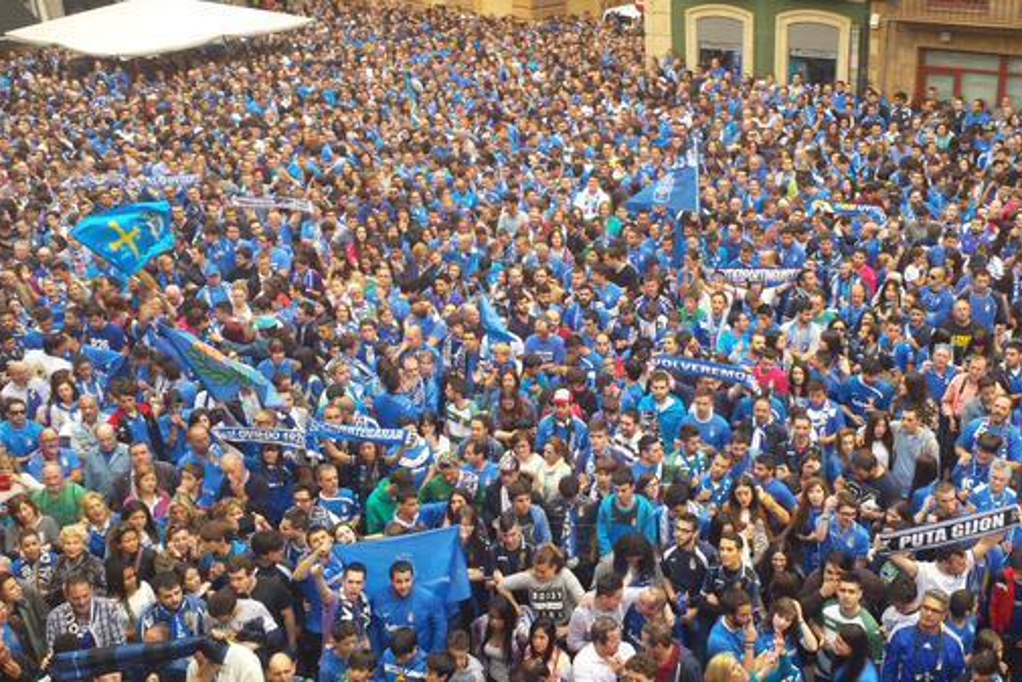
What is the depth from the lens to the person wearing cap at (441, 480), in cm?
860.9
